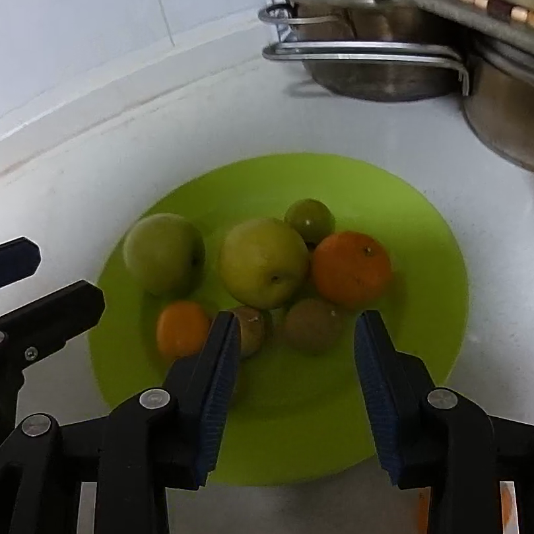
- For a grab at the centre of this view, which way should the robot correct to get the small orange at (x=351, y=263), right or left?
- Right
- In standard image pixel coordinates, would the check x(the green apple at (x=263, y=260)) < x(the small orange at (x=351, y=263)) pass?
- Yes
